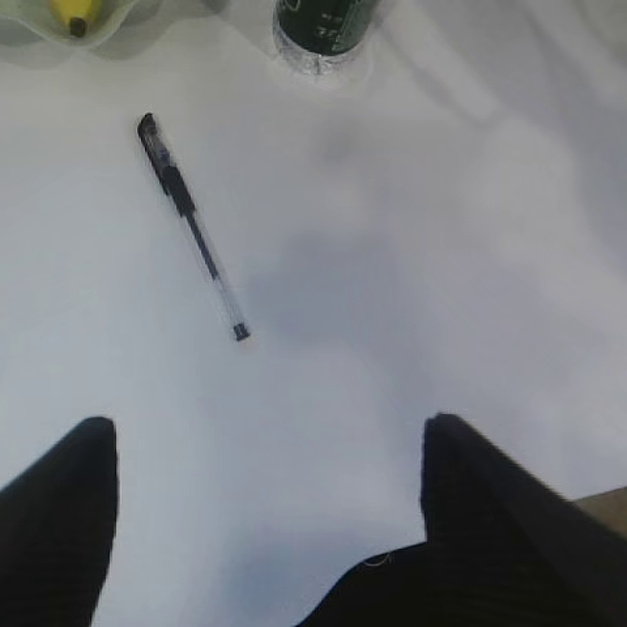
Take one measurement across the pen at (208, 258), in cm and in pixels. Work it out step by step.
Real span ≈ 14.8 cm
Endpoints: (142, 120), (246, 337)
Span in pixels = √((246 − 142)² + (337 − 120)²) = 241 px
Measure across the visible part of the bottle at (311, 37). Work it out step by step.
Real span ≈ 5.7 cm
Endpoints: (274, 37), (363, 37)
Span in pixels = 363 − 274 = 89 px
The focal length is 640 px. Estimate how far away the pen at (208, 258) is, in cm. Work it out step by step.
Depth = focal length × real span ÷ span in pixels = 640 × 14.8 ÷ 241 = 39.3 cm
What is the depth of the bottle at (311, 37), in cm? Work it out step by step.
Depth = focal length × real span ÷ span in pixels = 640 × 5.7 ÷ 89 = 41.0 cm
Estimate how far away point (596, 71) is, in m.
0.463
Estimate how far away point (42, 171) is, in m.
0.382
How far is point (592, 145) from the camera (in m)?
0.447
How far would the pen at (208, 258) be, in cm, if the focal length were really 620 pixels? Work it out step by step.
Depth = focal length × real span ÷ span in pixels = 620 × 14.8 ÷ 241 = 38.1 cm
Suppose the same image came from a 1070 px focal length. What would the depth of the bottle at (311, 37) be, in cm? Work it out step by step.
Depth = focal length × real span ÷ span in pixels = 1070 × 5.7 ÷ 89 = 68.5 cm
